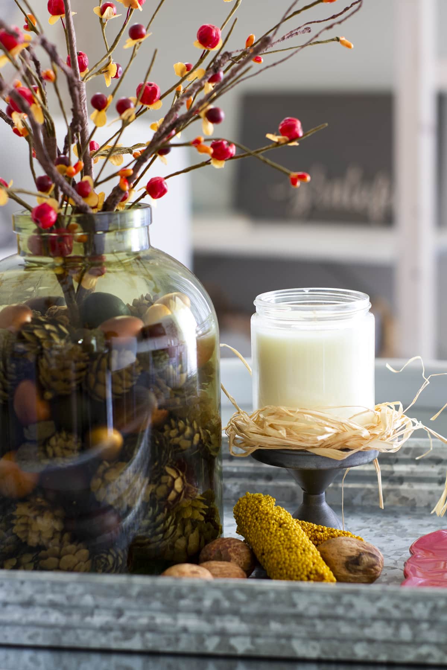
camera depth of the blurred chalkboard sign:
220.1 cm
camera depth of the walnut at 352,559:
71.1 cm
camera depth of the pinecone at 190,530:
72.6 cm
